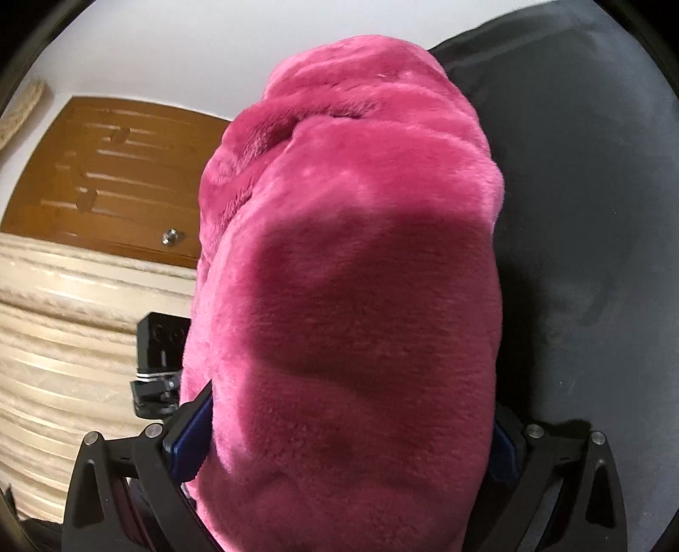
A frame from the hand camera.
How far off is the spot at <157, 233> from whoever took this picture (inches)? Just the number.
35.5

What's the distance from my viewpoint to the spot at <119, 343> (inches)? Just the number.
26.7

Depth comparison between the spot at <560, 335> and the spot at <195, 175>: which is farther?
spot at <195, 175>

